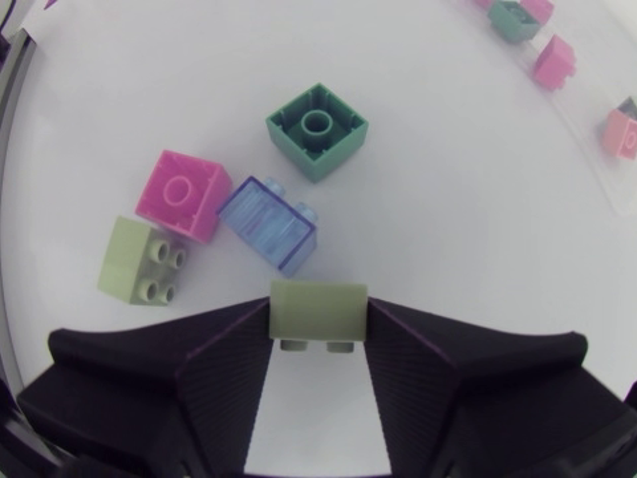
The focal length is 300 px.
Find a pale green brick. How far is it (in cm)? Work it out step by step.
Pixel: (319, 315)
Endpoints: (317, 340), (319, 281)
Apparent size = sqrt((319 - 317)**2 + (340 - 281)**2) = 59 px
Physical size ~ 1.8 cm
Depth = focal length * physical size / apparent size = 300 * 1.8 / 59 = 9.2 cm
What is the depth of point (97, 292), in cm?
12.3
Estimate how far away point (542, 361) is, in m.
0.037
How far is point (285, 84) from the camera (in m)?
0.154
